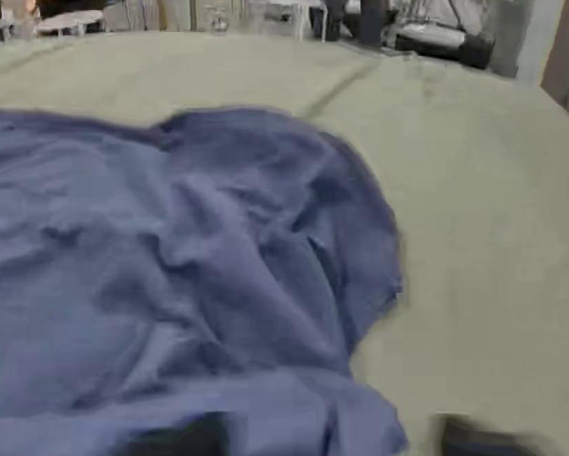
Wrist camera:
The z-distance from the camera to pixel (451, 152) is 468 mm.
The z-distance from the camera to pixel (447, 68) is 867 mm.
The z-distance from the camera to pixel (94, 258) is 266 mm.
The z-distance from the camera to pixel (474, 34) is 2468 mm.
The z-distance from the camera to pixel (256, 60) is 725 mm.
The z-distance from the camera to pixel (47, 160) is 382 mm.
